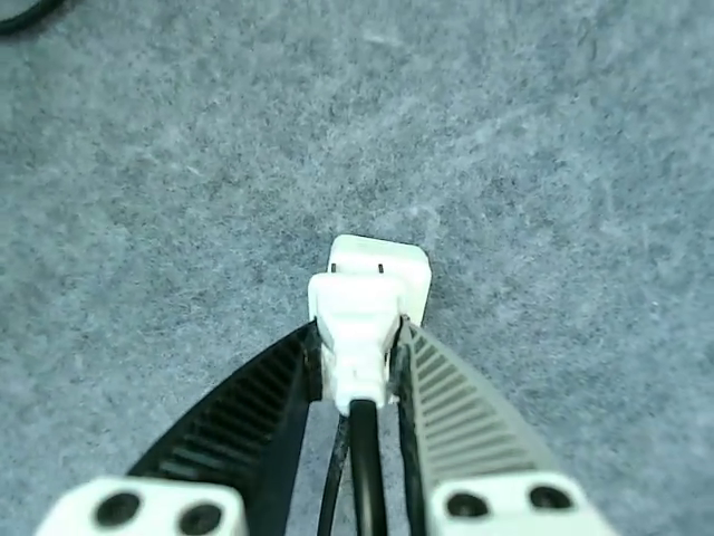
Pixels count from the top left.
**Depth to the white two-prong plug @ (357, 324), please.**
Along the camera's viewing axis, the white two-prong plug @ (357, 324) is 12.5 centimetres out.

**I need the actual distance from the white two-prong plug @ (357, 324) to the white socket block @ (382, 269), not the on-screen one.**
The segment joining the white two-prong plug @ (357, 324) and the white socket block @ (382, 269) has a length of 2.3 centimetres.

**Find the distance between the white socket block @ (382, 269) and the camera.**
The range from the camera to the white socket block @ (382, 269) is 14.2 centimetres.

